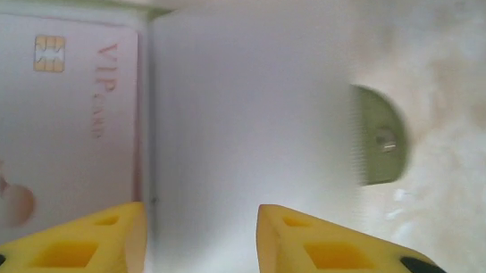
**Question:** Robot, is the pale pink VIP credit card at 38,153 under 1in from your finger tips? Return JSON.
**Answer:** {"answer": false}

